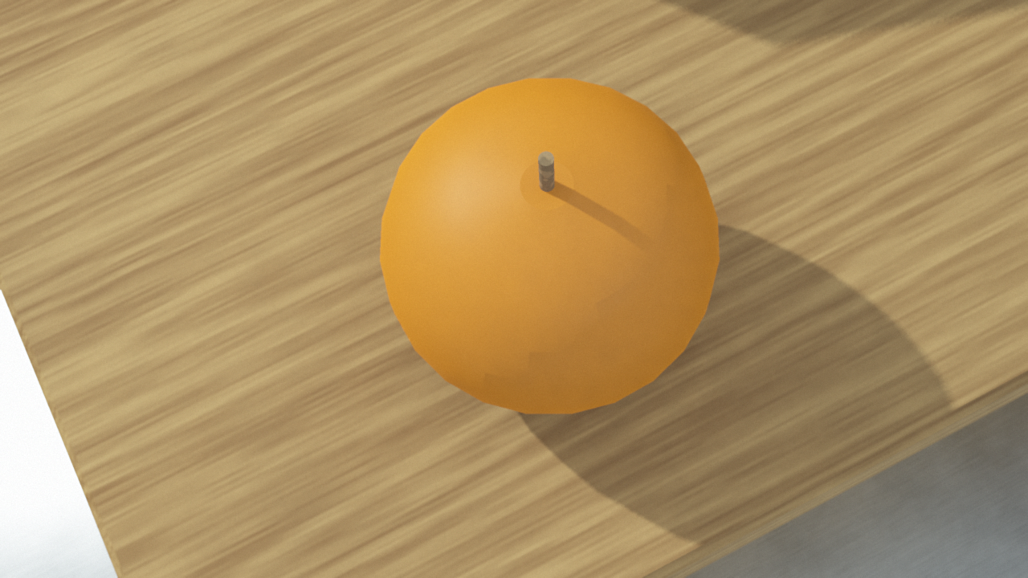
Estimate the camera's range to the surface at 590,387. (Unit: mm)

225 mm

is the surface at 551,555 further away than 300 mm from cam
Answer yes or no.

no

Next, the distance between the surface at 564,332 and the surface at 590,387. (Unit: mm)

14 mm

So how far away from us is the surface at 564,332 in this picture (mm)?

215 mm

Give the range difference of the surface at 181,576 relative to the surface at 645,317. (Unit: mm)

35 mm

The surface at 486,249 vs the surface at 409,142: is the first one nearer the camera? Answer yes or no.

yes

